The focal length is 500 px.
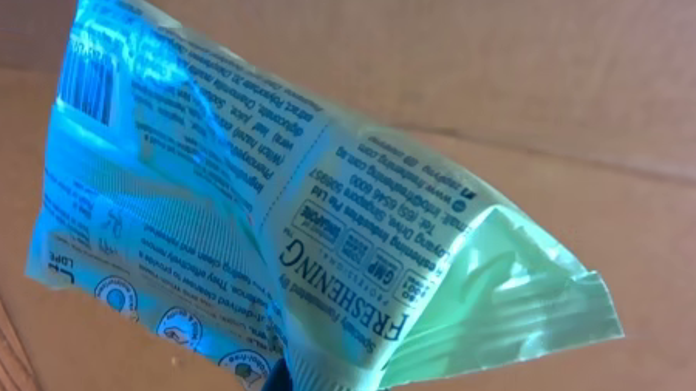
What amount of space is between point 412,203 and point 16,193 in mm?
283

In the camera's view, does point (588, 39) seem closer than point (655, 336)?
Yes

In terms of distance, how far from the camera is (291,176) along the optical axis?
3.35 inches

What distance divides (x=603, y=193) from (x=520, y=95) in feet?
0.181

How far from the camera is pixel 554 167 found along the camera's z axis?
207 millimetres

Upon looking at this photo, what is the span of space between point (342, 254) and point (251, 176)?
0.072 feet

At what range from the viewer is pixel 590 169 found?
204 millimetres

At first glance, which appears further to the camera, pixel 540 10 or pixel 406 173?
pixel 540 10

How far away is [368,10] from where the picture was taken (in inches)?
7.45

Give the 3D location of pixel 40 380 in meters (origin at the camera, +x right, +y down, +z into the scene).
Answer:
(-0.219, 0.132, 0.343)

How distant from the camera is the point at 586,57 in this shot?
18.3 cm

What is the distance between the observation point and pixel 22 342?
1.048ft

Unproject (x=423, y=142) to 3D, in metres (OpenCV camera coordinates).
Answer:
(0.030, -0.021, 0.206)

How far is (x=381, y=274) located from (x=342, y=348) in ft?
0.042

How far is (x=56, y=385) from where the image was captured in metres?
0.355

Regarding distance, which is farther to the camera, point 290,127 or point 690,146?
point 690,146

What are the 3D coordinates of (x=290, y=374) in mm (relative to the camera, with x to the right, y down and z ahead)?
(-10, 30, 83)

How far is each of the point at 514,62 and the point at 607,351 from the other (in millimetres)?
155

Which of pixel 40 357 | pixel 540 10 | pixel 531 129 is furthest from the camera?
pixel 40 357

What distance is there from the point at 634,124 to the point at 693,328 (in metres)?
0.108

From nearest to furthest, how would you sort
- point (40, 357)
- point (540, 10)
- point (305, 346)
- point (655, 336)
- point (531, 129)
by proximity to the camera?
point (305, 346) < point (540, 10) < point (531, 129) < point (655, 336) < point (40, 357)

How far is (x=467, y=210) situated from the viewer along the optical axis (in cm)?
7.9

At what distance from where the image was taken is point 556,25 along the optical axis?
0.179 metres
